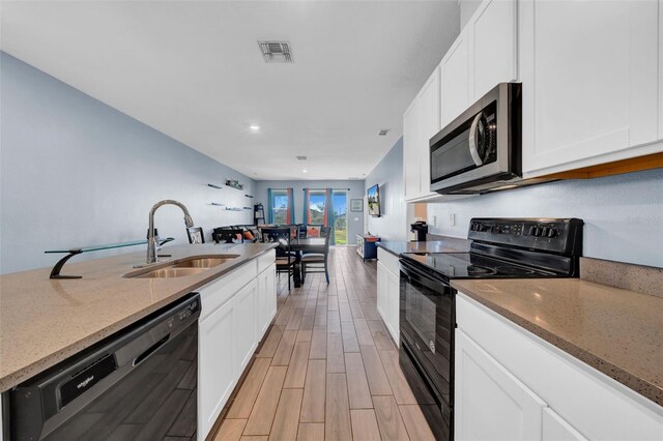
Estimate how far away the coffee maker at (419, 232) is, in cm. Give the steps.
Edge pixels: (419, 220), (419, 241)
Real size ≈ 24.2 cm
Apparent size = 241 - 220 = 21 px
Focal length ≈ 240 px
Distance = focal length * real size / apparent size = 240 * 24.2 / 21 = 276.6 cm
